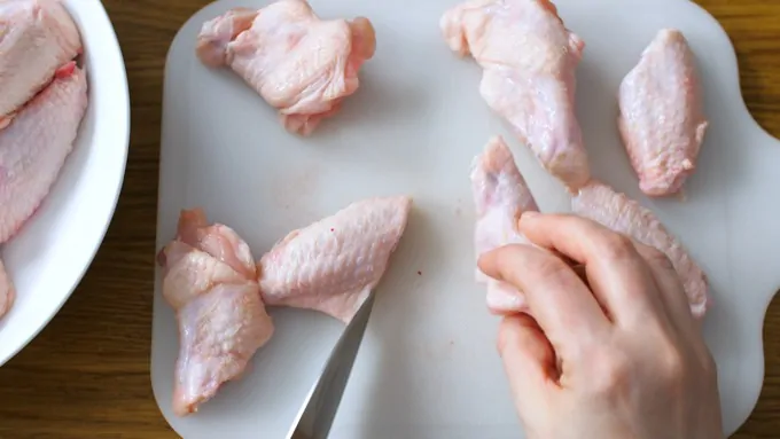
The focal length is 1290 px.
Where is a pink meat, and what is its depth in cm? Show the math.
Location: (211, 308)
Opposite edges: (200, 210), (211, 396)
Apparent size = sqrt((211 - 200)**2 + (396 - 210)**2) = 186 px
True size ~ 8.8 cm
Distance from the camera = focal length * true size / apparent size = 1290 * 8.8 / 186 = 61.0 cm
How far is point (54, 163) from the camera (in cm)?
59.8
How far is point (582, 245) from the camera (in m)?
0.525
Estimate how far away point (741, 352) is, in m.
0.636
